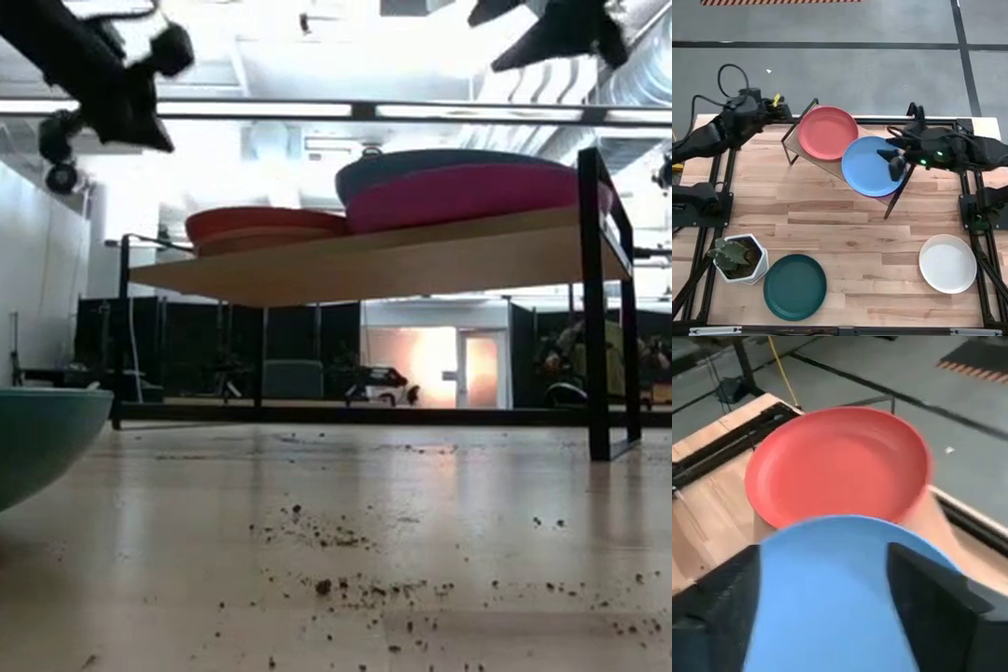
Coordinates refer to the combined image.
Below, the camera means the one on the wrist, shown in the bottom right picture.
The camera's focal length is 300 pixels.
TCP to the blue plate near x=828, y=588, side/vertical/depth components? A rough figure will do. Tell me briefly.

0.02 meters to the right, 0.09 meters down and 0.11 meters forward, gripper frame.

